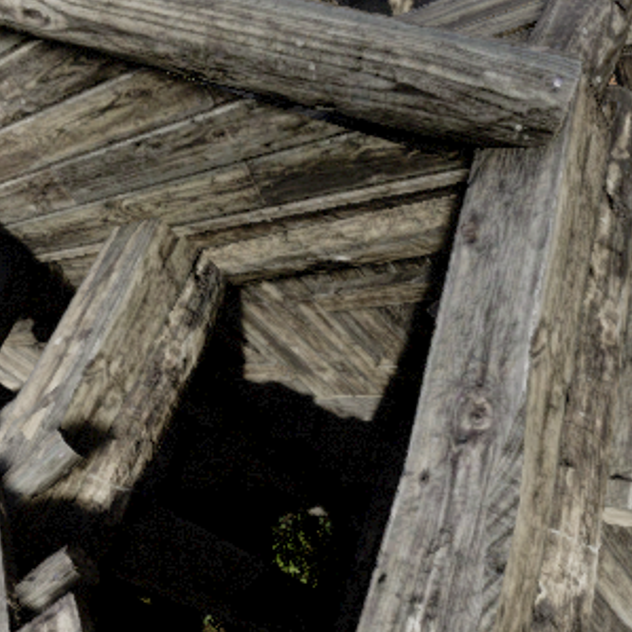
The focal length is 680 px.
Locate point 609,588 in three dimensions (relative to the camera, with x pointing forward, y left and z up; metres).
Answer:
(3.33, -1.33, -1.28)

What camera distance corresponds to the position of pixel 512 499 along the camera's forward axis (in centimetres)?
237

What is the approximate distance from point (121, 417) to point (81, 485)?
19.4 inches

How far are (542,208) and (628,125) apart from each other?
3.26 ft

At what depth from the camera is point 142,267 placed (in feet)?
14.2

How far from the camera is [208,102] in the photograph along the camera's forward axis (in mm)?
3633

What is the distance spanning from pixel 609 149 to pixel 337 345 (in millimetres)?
2664

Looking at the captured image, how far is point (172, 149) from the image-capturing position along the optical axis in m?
3.97

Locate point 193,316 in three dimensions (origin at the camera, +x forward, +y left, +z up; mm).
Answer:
(4557, 854, -8)

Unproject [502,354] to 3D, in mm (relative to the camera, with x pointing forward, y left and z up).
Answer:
(2661, -656, -155)

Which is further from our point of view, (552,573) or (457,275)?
(457,275)

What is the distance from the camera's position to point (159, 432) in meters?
4.19

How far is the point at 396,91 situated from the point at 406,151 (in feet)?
1.39

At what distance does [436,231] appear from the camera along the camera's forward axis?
13.2 ft

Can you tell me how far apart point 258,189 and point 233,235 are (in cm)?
60

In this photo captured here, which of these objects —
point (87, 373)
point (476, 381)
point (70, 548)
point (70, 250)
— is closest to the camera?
point (476, 381)

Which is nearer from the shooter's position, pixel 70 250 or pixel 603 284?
pixel 603 284

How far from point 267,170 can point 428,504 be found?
7.18ft

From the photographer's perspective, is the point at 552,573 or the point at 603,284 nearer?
the point at 552,573

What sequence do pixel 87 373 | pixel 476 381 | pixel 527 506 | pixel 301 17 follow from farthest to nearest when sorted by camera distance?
pixel 87 373 > pixel 301 17 > pixel 476 381 > pixel 527 506

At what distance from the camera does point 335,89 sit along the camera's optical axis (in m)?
3.22

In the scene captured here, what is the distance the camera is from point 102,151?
164 inches

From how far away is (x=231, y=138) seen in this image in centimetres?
379
